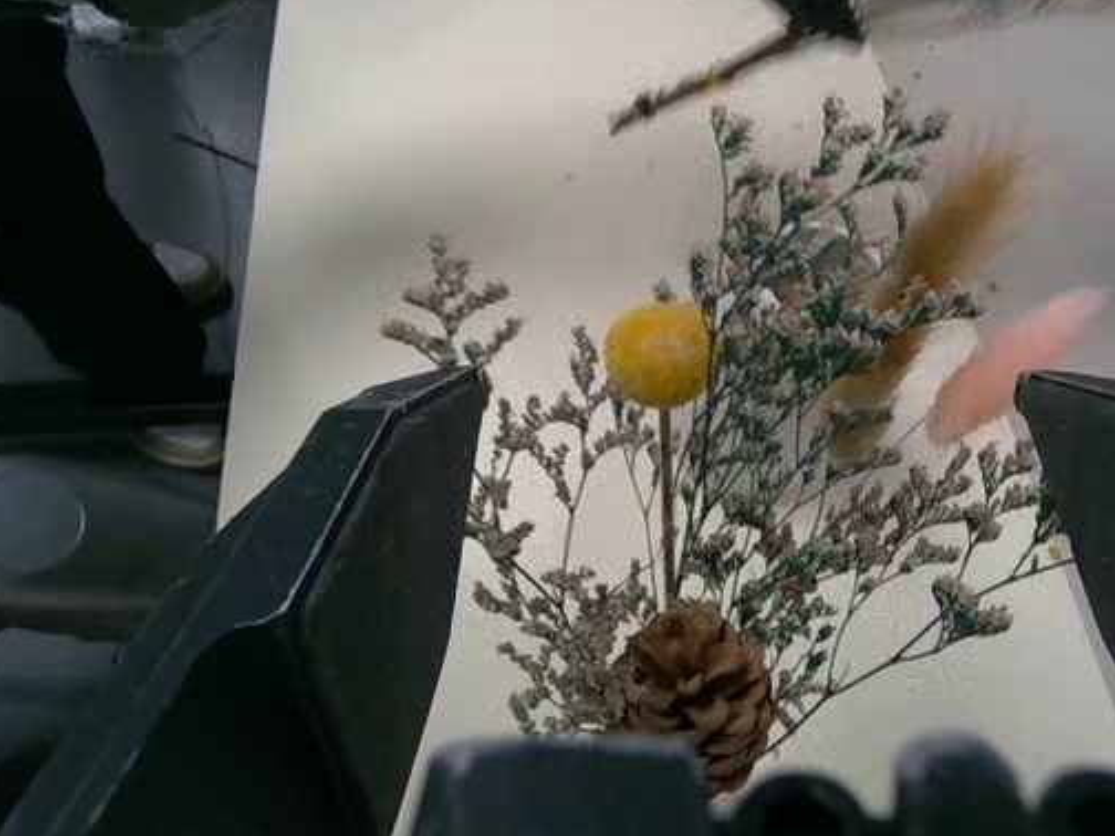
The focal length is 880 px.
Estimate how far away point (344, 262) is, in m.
0.447
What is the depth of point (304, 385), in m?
0.408
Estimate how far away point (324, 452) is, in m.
0.073
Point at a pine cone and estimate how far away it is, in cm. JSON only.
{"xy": [697, 684], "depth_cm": 19.6}
